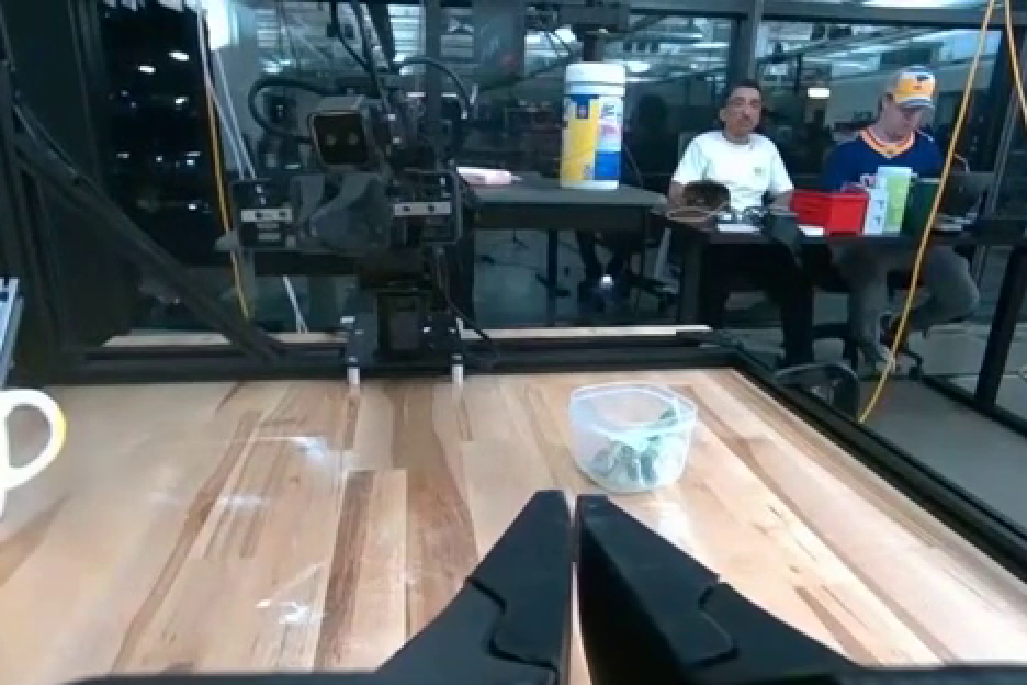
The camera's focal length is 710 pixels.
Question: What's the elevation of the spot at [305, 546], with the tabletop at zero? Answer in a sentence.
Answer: It's 0.0 cm up.

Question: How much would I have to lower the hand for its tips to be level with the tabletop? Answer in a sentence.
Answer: The drop is 19.5 cm.

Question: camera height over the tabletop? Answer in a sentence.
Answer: The camera is at 25.1 cm.

